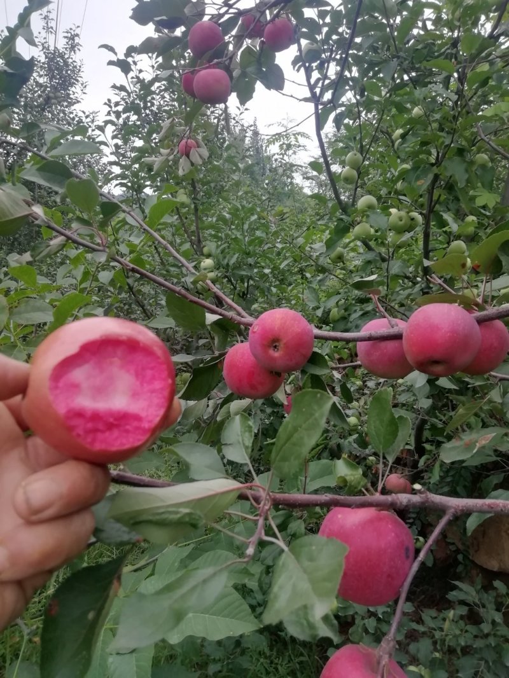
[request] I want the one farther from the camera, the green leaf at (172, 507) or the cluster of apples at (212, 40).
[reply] cluster of apples
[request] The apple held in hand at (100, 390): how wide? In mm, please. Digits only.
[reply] 74
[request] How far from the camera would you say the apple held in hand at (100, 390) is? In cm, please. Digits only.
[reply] 29.0
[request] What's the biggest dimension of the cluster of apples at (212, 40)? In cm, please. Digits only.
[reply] 16.9
